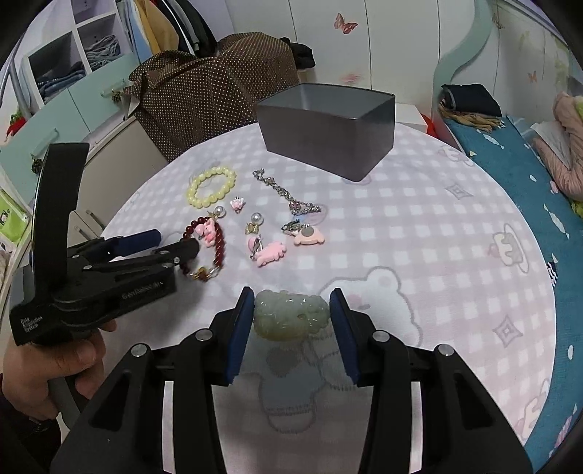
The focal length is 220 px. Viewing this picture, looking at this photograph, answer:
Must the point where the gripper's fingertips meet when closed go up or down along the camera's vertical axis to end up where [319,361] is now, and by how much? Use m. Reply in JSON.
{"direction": "down", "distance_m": 0.039}

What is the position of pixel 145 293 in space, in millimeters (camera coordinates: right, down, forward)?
(-86, 33, 110)

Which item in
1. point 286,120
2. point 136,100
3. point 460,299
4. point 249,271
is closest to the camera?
point 460,299

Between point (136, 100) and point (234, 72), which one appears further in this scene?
point (136, 100)

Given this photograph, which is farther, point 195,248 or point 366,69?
point 366,69

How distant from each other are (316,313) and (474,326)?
4.47 inches

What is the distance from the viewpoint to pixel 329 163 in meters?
0.219

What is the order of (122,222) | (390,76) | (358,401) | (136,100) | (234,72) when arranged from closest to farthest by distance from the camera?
(358,401) < (122,222) < (234,72) < (136,100) < (390,76)

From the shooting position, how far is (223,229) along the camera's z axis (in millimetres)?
209

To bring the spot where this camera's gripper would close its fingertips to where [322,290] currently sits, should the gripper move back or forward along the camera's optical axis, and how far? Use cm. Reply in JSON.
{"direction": "forward", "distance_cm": 2.3}

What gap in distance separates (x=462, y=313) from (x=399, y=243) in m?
0.074

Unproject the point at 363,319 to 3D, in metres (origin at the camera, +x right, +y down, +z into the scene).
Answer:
(0.031, 0.035, 0.089)

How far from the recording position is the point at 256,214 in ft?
0.655

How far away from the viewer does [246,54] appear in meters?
0.541

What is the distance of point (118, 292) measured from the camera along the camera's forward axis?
0.309 feet

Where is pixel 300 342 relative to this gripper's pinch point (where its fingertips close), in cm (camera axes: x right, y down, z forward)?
(0.4, 3.0, 0.3)

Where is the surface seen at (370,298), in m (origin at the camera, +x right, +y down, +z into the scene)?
(0.053, 0.041, 0.141)

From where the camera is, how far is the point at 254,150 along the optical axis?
29.2 cm

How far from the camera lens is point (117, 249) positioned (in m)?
0.169

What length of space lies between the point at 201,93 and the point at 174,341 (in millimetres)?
693

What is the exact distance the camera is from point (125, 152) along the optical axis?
2.092 feet

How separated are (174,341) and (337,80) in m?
1.377

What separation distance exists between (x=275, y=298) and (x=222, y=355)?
58 mm

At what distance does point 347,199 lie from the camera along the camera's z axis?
20.0 cm

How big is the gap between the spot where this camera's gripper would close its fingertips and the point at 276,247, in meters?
0.057

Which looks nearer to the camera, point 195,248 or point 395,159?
point 195,248

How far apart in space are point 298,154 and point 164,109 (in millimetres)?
715
